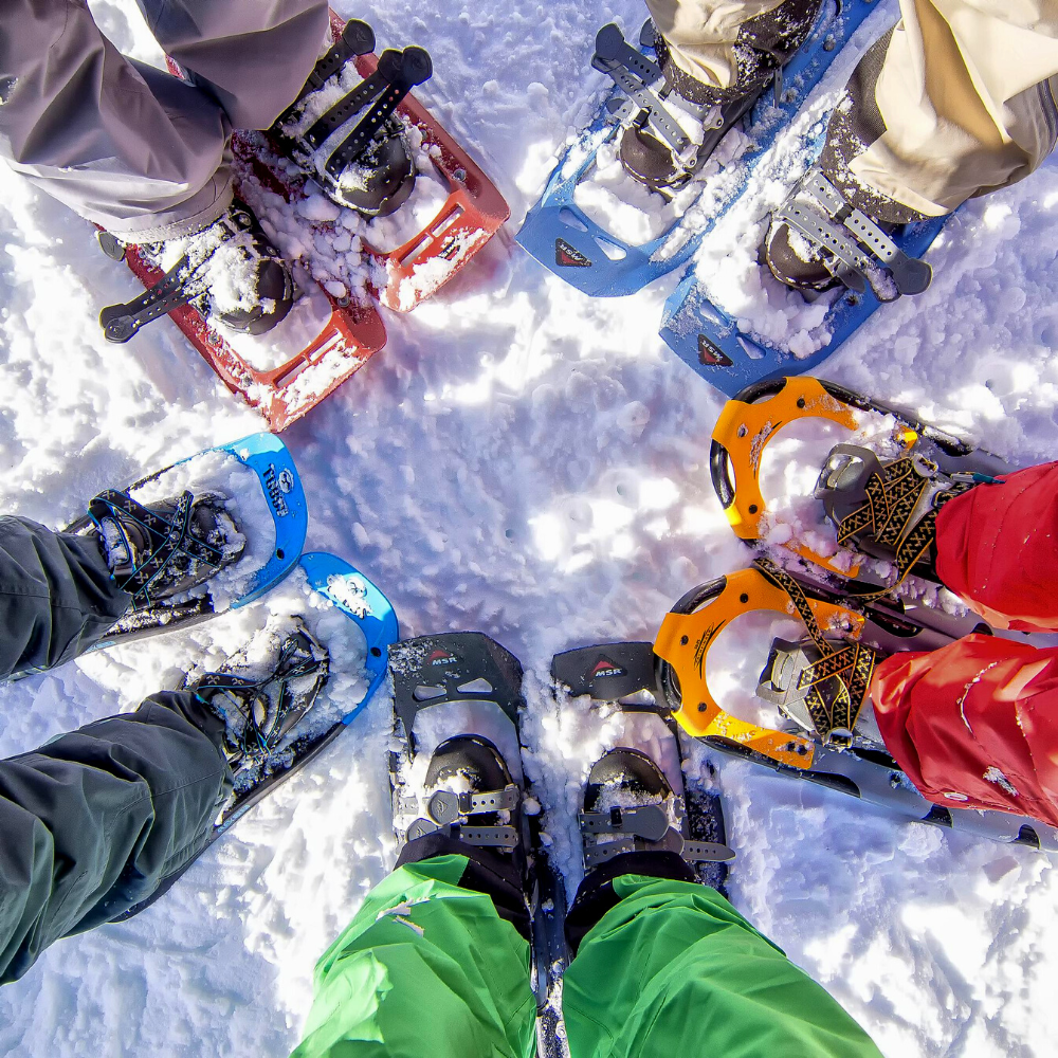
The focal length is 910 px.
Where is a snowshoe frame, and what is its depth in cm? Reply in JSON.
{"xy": [819, 403], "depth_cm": 99.9}
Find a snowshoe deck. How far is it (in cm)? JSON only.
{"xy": [308, 748], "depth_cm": 104.8}
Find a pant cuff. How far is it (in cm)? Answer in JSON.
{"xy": [605, 894], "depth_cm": 91.0}
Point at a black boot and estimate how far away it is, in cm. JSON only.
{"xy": [852, 196], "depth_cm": 90.3}
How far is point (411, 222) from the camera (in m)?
1.021
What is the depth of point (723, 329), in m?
0.989
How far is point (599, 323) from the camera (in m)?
1.073
